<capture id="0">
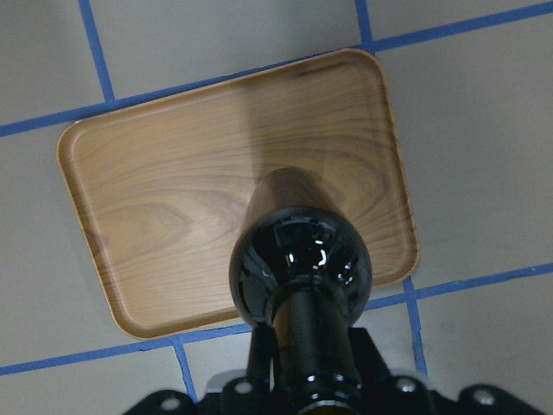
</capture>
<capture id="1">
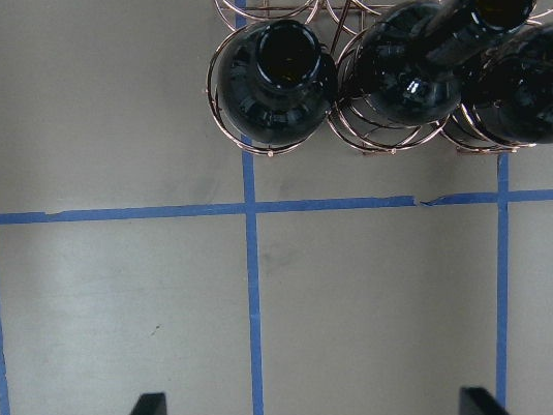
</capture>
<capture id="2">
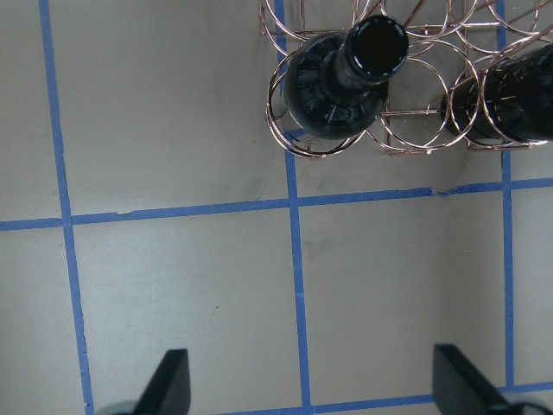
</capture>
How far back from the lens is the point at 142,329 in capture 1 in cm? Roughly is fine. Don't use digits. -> forty-five centimetres
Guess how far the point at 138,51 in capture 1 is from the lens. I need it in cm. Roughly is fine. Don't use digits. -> forty-three centimetres
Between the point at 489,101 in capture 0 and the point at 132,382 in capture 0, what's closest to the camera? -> the point at 489,101 in capture 0
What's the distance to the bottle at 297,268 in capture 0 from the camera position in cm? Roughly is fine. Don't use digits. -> eighteen centimetres
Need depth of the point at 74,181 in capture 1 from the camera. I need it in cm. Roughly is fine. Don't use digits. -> forty-four centimetres
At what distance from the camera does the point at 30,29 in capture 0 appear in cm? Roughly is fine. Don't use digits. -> thirty-six centimetres
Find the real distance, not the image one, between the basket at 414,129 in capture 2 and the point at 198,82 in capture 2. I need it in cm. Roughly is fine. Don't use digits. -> twenty-four centimetres
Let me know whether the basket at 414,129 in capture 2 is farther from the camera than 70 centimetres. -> no
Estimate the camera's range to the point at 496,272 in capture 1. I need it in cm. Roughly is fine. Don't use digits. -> forty-five centimetres
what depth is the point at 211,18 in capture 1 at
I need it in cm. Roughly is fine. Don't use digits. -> forty-three centimetres
